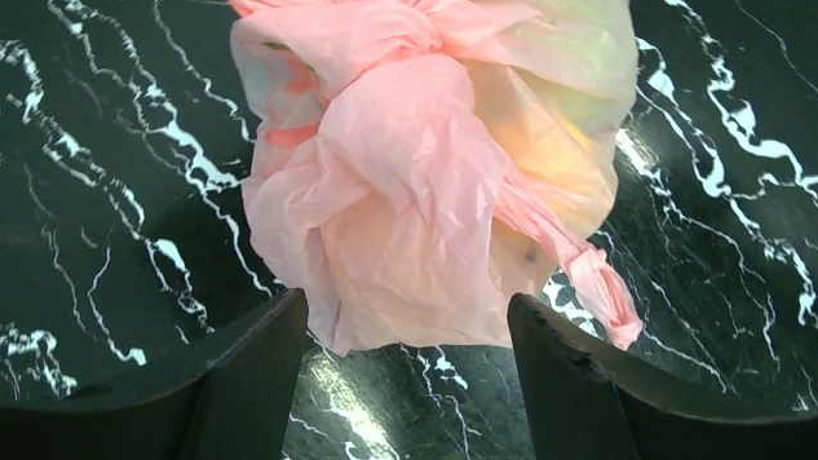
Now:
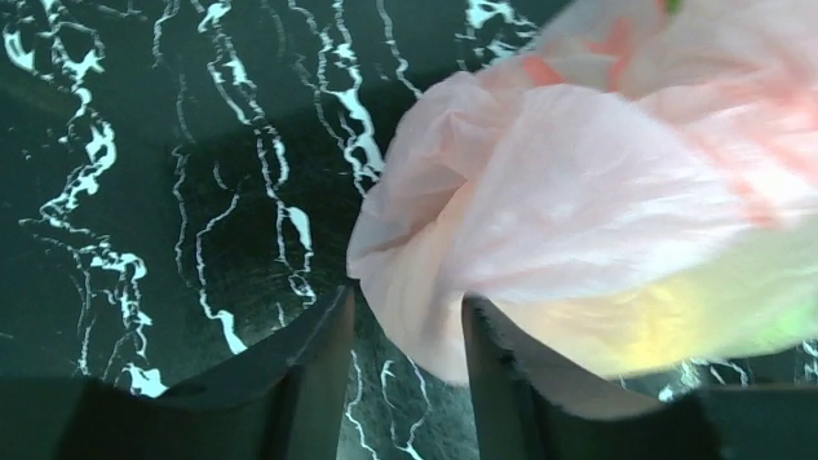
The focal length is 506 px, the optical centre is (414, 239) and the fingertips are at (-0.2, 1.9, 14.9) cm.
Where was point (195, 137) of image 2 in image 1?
[55, 213]
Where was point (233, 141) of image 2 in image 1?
[88, 204]
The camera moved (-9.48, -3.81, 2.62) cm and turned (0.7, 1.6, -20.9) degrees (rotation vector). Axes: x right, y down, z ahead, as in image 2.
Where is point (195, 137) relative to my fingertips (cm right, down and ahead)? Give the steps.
Match in image 1: (55, 213)
Lens distortion: small
Without the rotation = (55, 213) rotated by (-0.7, -1.6, 20.9) degrees = (67, 87)
Disparity in x = 67 - 195 = -128 px
Pixels from centre = 67 - 414 = -347 px
Depth = (focal length * move right - pixels from centre * move ahead) / disparity = (506 * (-9.48) - (-347) * 2.62) / (-128) = (-4796.88 - (-909.14)) / (-128) = -3887.74 / (-128) = 30.4 cm
Right of the camera = (x - centre x) * depth / focal length = (195 - 414) * 30.4 / 506 = -13.2 cm
Down from the camera = (y - centre y) * depth / focal length = (137 - 239) * 30.4 / 506 = -6.1 cm
From the fingertips = (right, down, depth) - fingertips = (-13.2, -6.1, 30.4) - (-0.2, 1.9, 14.9) = (-13.0, -8.0, 15.5) cm
Would closing now pinch that exact spot? no
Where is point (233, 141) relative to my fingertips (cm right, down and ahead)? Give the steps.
Match in image 1: (88, 204)
Lens distortion: small
Without the rotation = (88, 204) rotated by (-0.7, -1.6, 20.9) degrees = (102, 91)
Disparity in x = 102 - 233 = -131 px
Pixels from centre = 102 - 414 = -312 px
Depth = (focal length * move right - pixels from centre * move ahead) / disparity = (506 * (-9.48) - (-312) * 2.62) / (-131) = (-4796.88 - (-817.44)) / (-131) = -3979.44 / (-131) = 30.4 cm
Right of the camera ≈ -11.0 cm
Down from the camera ≈ -6.0 cm
From the fingertips = (right, down, depth) - fingertips = (-11.0, -6.0, 30.4) - (-0.2, 1.9, 14.9) = (-10.8, -7.9, 15.5) cm
Would closing now pinch that exact spot? no
